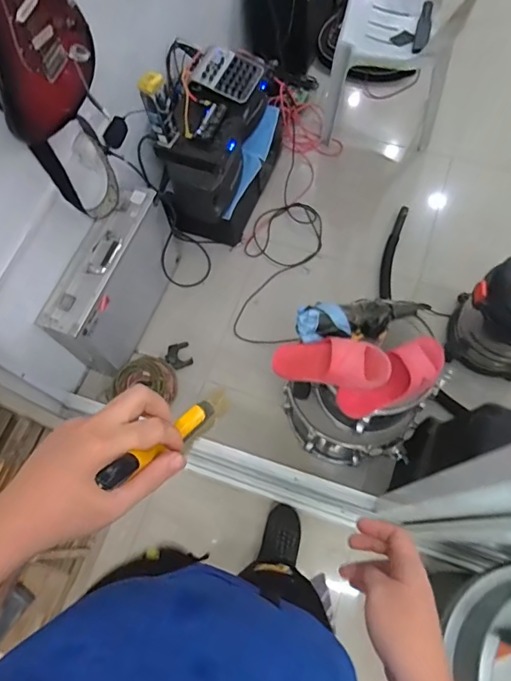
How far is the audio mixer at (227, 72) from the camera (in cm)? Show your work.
Opposite edges: (198, 60), (258, 85)
Physical span ≈ 20.7 cm
Apparent span = sqrt((258 - 198)^2 + (85 - 60)^2) = 65 px
Focal length ≈ 480 px
Depth = focal length * physical span / apparent span = 480 * 20.7 / 65 = 152.9 cm
